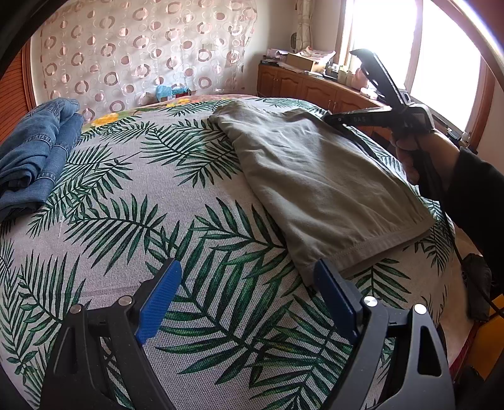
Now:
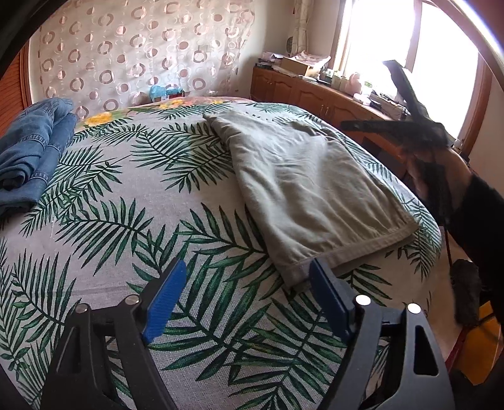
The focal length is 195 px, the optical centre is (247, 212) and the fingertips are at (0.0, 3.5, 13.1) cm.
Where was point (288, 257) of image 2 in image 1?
[306, 256]
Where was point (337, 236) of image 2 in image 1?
[357, 231]
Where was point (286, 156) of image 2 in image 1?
[298, 151]
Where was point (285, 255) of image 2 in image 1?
[304, 254]
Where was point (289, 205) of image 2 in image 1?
[305, 201]
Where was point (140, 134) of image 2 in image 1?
[149, 131]
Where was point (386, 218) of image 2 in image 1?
[402, 212]
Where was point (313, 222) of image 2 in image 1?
[332, 218]
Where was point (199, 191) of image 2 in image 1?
[213, 185]
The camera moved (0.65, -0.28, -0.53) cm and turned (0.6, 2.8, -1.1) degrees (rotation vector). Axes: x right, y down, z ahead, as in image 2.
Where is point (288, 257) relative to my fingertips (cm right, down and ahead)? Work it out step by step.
In image 1: (306, 256)
Lens distortion: too large to triangulate
Estimated depth: about 12.6 cm
Right of the camera = (x - centre x) * depth / focal length = (288 - 247) * 12.6 / 195 = 2.6 cm
Down from the camera = (y - centre y) * depth / focal length = (257 - 212) * 12.6 / 195 = 2.9 cm
Offset = (right, down, depth) - fingertips = (2.6, 2.9, 12.6) - (0.0, 3.5, 13.1) = (2.6, -0.6, -0.5) cm
Between the fingers? maybe
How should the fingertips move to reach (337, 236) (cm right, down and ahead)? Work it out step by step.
In image 1: (357, 231)
Lens distortion: too large to triangulate
Estimated depth: about 14.8 cm
Right of the camera: about 7.4 cm
Down from the camera: about 2.0 cm
Offset = (right, down, depth) - fingertips = (7.4, 2.0, 14.8) - (0.0, 3.5, 13.1) = (7.4, -1.5, 1.7) cm
Between the fingers? no
